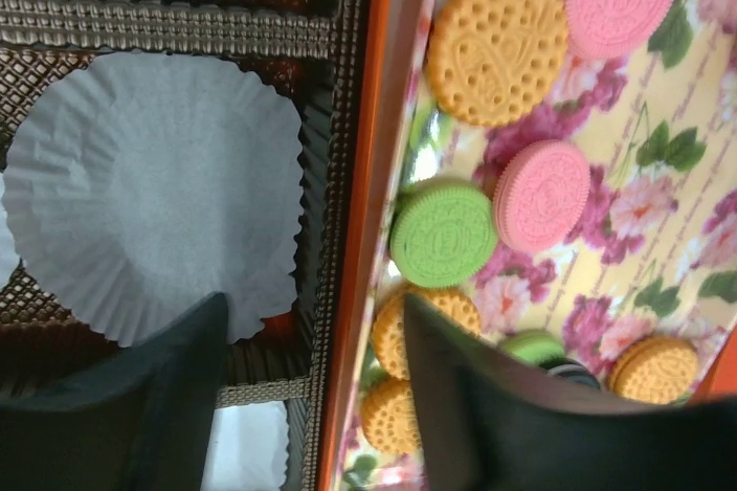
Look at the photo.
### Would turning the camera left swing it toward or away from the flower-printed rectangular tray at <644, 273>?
away from

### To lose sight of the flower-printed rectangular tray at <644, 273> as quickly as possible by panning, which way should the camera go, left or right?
left

